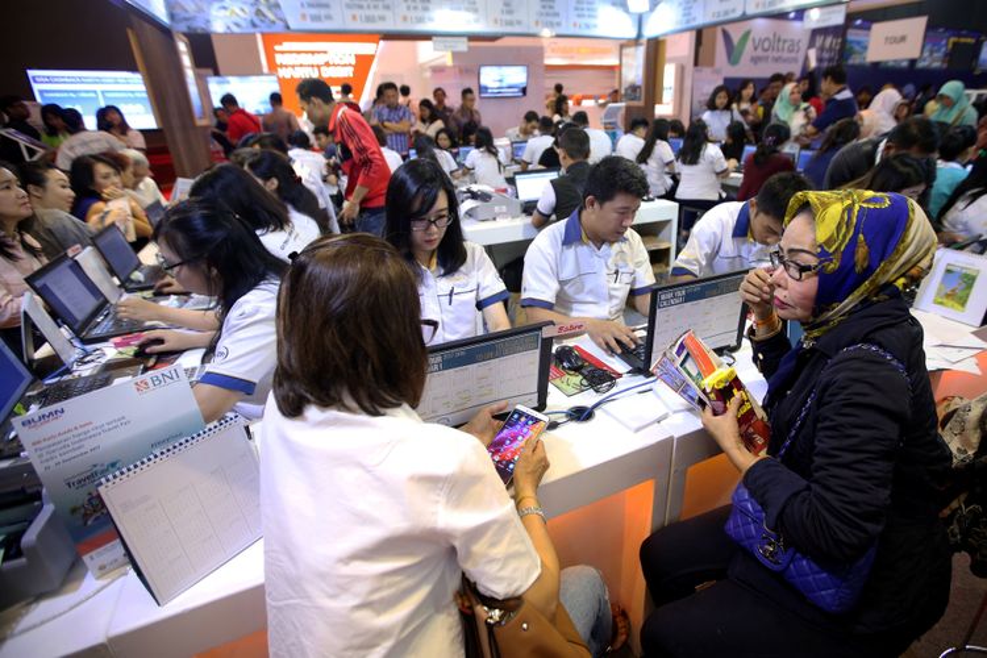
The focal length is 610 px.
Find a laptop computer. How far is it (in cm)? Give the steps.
Pixel: (691, 313)
Opposite edges: (616, 354), (746, 274)
Size in pixels = sqrt((746 - 616)^2 + (354 - 274)^2) = 153 px
Physical size ≈ 37.7 cm
Distance = focal length * physical size / size in pixels = 610 * 37.7 / 153 = 150.3 cm
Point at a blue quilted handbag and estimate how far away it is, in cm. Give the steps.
Pixel: (791, 559)
Opposite edges: (802, 591), (844, 349)
Size in pixels = sqrt((844 - 802)^2 + (591 - 349)^2) = 246 px
Physical size ≈ 44.7 cm
Distance = focal length * physical size / size in pixels = 610 * 44.7 / 246 = 110.8 cm
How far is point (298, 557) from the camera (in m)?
0.83
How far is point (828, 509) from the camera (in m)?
1.00
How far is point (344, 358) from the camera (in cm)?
83.1
